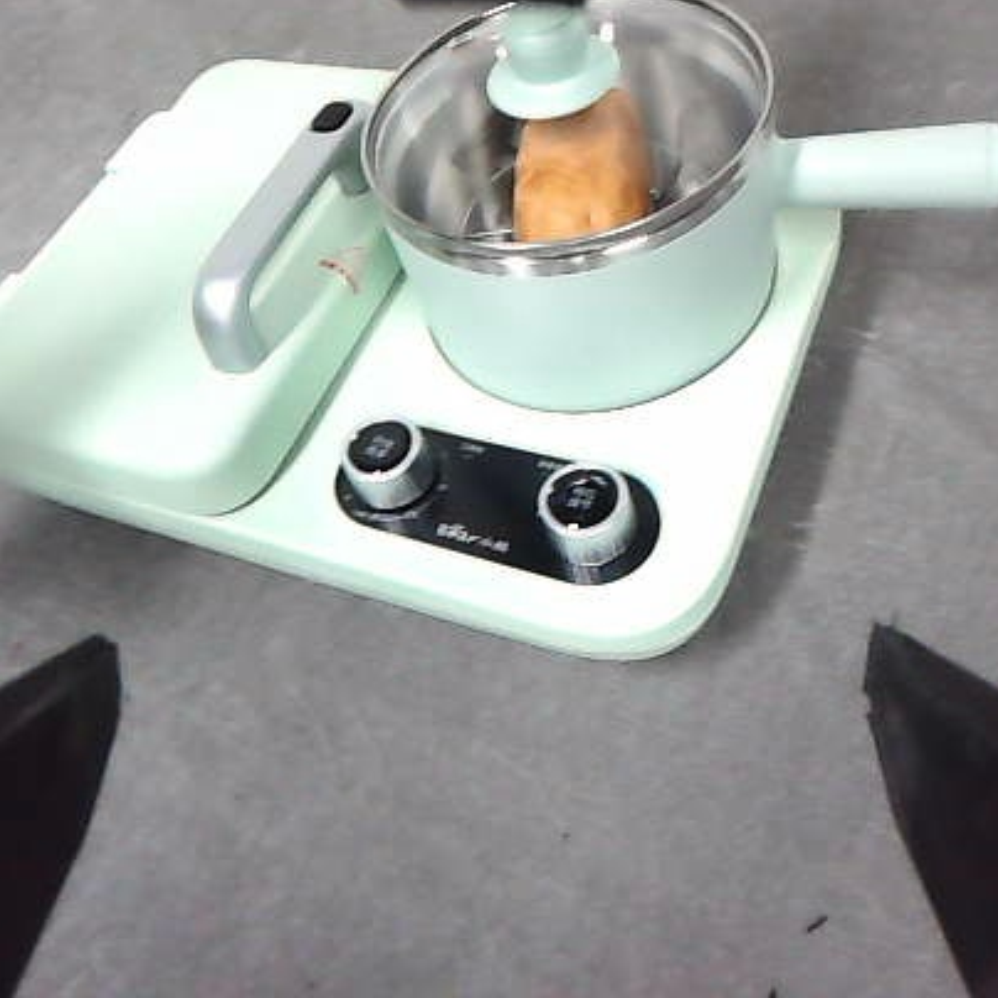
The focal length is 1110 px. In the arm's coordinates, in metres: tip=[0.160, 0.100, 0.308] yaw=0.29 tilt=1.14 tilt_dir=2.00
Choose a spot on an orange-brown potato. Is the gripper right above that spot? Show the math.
Orange-brown potato: pixel (576, 176)
Where the gripper would land: below the image
Offset right in the image ≈ -0.008 m
Offset up in the image ≈ 0.277 m
Image right, in the arm's axes = (cos(yaw), sin(yaw)) = (cos(0.29), sin(0.29)) = (0.958, 0.286)
Image up, in the arm's axes = (-sin(yaw), cos(yaw)) = (-0.286, 0.958)
Move = offset right × image right + offset up × image up = -0.008 × (0.958, 0.286) + 0.277 × (-0.286, 0.958) = (-0.087, 0.263) m
Target = tip + move = (0.160, 0.100) + (-0.087, 0.263) = (0.073, 0.363) m
Length of the move = √((-0.087)² + 0.263²) = 0.277 m
Lined up (within 0.02 m)? 0.277 ≥ 0.02, so no
